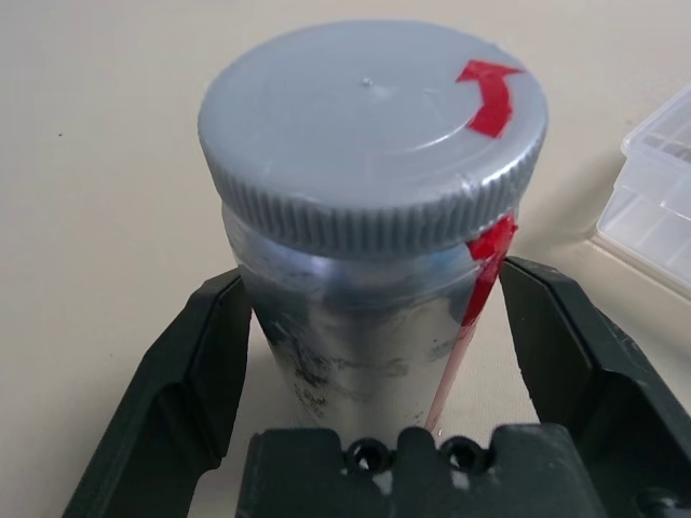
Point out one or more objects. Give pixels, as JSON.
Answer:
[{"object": "bottle", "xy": [367, 130]}]

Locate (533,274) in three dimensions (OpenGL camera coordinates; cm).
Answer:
(4.5, -0.3, -10.2)

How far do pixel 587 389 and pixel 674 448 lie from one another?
0.051 feet

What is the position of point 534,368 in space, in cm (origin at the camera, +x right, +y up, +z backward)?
(4.5, -2.5, -10.0)

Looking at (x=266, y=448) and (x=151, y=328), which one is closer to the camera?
(x=266, y=448)

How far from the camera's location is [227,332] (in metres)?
0.10

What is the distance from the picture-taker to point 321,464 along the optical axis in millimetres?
59

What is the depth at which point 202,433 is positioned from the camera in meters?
0.09

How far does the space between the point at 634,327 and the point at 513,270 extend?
97mm

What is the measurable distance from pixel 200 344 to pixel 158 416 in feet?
0.05

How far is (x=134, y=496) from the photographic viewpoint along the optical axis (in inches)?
2.57

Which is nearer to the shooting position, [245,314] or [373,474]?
[373,474]

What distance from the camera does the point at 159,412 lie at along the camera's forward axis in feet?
0.24

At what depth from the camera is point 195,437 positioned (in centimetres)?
8.4

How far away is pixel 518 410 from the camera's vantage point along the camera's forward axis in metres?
0.15

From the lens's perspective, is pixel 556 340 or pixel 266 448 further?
pixel 556 340

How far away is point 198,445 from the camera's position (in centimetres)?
8.5
